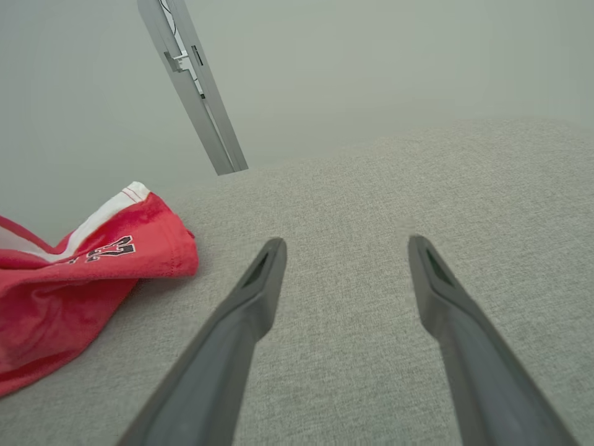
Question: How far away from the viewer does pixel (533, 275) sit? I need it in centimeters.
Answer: 17.4 cm

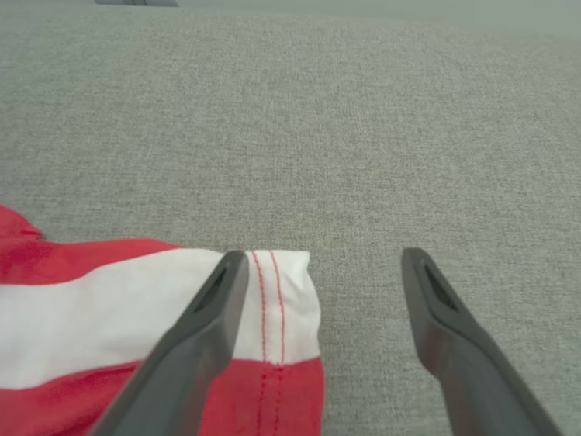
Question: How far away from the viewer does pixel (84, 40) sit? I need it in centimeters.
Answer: 23.3 cm

